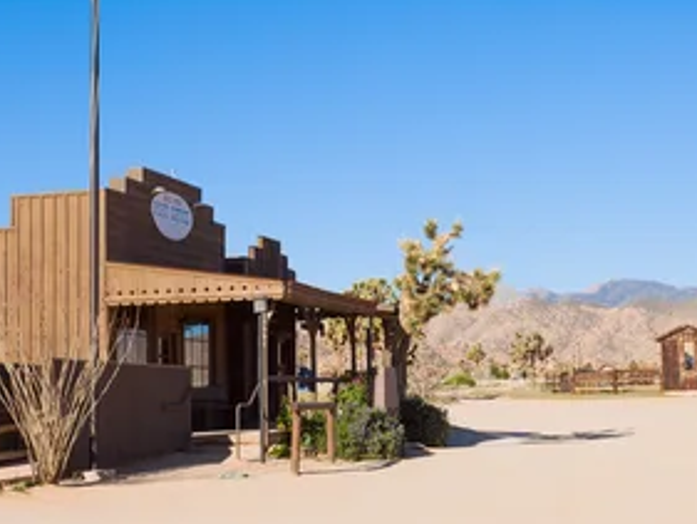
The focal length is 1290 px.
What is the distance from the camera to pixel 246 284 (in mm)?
18975

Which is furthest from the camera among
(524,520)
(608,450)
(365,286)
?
(365,286)

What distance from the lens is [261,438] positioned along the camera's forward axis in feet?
59.3

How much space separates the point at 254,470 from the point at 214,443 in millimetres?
3875

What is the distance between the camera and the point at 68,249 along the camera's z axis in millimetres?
21766

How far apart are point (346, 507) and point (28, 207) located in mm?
10735

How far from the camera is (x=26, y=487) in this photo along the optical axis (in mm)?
14721

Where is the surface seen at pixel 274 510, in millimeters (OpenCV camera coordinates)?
(-749, 2512, 13324)

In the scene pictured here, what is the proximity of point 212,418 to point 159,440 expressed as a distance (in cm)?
453

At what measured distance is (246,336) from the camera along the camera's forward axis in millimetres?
24755

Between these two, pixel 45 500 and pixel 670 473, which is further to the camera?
pixel 670 473

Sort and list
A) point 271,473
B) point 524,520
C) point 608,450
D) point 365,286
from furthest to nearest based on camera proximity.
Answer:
point 365,286 → point 608,450 → point 271,473 → point 524,520

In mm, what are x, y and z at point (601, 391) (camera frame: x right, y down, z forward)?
(9336, 4751, 47500)

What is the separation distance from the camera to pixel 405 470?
1705 cm

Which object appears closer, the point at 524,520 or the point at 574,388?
the point at 524,520

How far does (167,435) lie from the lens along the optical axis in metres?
19.2

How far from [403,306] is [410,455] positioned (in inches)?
692

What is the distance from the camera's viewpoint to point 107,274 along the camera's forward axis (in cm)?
2127

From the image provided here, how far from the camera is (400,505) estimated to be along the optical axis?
1374cm

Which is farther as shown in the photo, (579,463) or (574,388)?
(574,388)

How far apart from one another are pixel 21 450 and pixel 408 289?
2110cm

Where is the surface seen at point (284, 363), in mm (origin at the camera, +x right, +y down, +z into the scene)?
(-1316, 2080, 26746)

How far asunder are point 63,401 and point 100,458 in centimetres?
127
